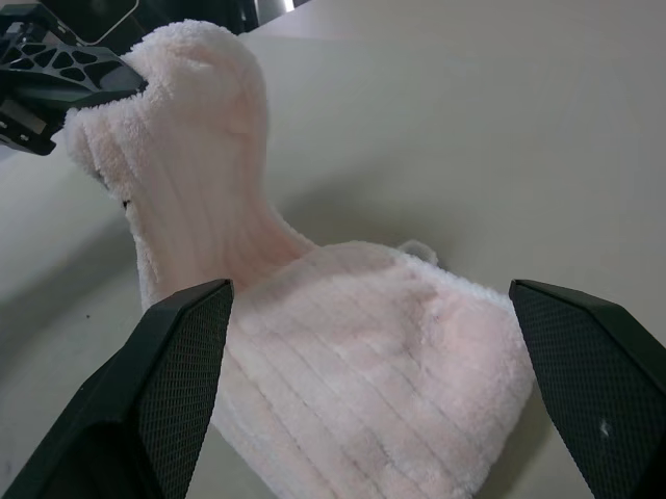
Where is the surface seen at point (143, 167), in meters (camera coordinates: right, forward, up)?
(-0.075, 0.166, 0.033)

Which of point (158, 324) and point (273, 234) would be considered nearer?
point (158, 324)

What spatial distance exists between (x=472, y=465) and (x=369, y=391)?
50 mm

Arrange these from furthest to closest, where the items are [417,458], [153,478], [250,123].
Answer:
[250,123], [417,458], [153,478]

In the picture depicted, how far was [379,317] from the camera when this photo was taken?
21.2 centimetres

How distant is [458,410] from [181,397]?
0.423 feet

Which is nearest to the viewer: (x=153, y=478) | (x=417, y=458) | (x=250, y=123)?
(x=153, y=478)

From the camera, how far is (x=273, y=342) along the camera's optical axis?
21.4 cm

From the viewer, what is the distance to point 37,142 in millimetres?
189

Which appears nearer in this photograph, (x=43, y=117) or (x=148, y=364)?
(x=148, y=364)

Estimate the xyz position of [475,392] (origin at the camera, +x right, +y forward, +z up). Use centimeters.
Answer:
(6.0, 16.8, -5.9)

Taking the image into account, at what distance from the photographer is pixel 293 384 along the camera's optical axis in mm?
194

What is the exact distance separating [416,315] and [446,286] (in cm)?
2.5

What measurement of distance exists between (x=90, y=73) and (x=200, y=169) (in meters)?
0.06

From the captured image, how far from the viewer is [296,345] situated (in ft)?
0.69

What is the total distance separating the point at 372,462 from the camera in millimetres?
160

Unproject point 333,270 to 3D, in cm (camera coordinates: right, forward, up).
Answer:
(0.3, 24.4, -1.3)

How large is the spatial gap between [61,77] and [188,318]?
0.481 ft

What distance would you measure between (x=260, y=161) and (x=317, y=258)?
0.07 meters

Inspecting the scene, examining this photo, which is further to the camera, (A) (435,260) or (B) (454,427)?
(A) (435,260)

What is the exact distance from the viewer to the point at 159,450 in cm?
6.2

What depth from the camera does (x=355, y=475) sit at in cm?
15.8

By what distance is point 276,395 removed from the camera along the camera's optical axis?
0.630 feet
